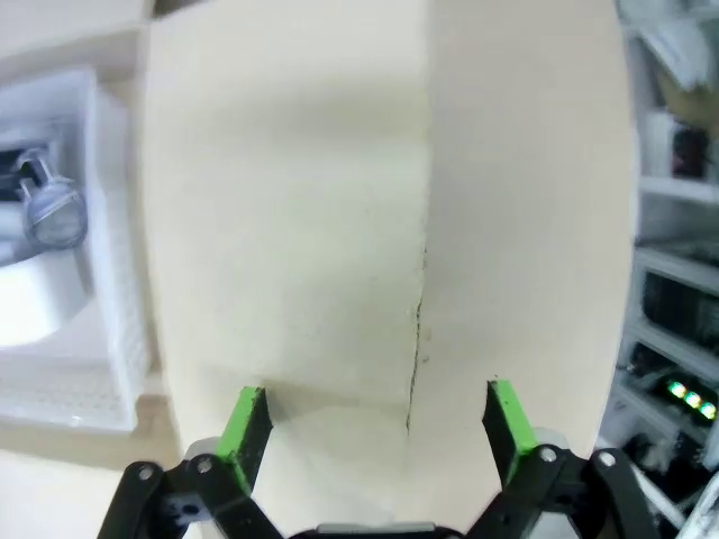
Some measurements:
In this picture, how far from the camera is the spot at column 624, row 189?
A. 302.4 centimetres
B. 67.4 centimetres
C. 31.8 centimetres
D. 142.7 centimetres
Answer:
C
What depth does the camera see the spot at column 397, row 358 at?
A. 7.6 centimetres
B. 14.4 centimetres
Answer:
B
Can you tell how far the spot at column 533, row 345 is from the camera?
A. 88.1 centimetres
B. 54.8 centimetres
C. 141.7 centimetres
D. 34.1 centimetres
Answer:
D
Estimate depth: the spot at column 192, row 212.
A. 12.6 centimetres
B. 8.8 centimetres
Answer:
A
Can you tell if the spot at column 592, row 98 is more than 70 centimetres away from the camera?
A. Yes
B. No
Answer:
B
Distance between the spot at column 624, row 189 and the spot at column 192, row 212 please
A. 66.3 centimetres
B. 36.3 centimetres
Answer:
B
